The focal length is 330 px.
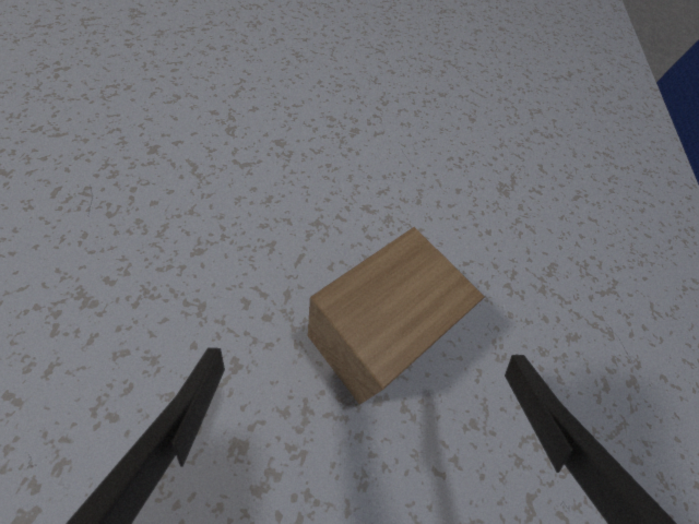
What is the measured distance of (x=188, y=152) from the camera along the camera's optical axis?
254 millimetres

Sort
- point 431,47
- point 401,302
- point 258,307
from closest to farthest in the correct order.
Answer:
point 401,302, point 258,307, point 431,47

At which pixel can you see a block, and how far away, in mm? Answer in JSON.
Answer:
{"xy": [388, 312], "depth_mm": 145}

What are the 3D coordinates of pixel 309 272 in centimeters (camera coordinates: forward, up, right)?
(21.8, -0.7, -2.6)

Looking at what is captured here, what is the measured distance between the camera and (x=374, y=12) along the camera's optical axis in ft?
1.297

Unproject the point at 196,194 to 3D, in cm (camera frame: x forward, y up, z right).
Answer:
(23.6, 4.8, -11.0)

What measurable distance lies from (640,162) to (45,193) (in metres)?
0.502

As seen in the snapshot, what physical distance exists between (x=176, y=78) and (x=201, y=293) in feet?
0.704

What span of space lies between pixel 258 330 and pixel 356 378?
0.072 metres

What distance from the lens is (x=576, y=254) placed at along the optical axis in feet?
0.837

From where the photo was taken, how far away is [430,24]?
1.309ft

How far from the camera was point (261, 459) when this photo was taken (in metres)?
0.165

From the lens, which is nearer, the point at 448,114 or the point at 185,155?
the point at 185,155

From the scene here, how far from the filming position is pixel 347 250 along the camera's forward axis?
0.230 m

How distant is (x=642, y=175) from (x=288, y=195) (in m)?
0.332

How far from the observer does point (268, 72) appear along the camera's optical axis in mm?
314

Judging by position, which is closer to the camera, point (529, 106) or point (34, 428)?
point (34, 428)

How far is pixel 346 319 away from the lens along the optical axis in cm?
14.1
